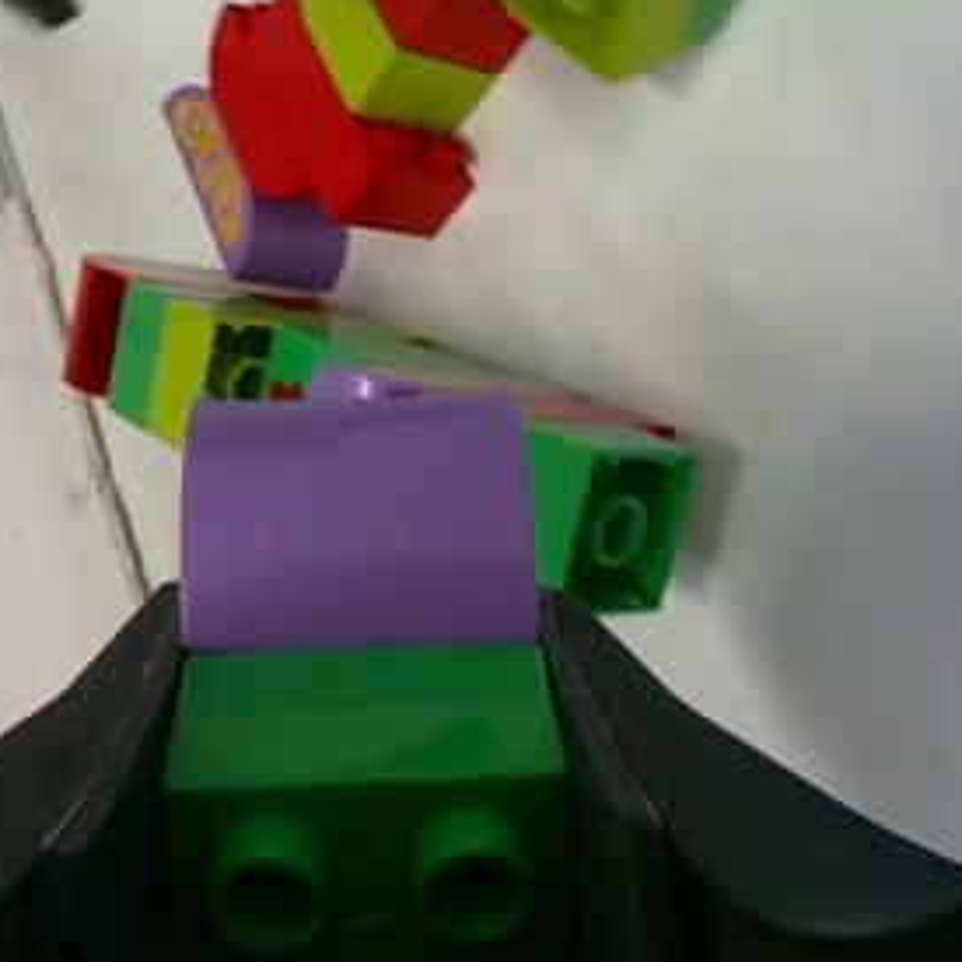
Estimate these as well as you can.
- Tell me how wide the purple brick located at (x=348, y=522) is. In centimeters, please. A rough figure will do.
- 3cm
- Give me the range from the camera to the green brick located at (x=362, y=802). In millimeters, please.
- 103mm
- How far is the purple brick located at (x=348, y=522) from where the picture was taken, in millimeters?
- 122mm
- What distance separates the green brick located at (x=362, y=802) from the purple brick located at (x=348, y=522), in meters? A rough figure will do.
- 0.03m
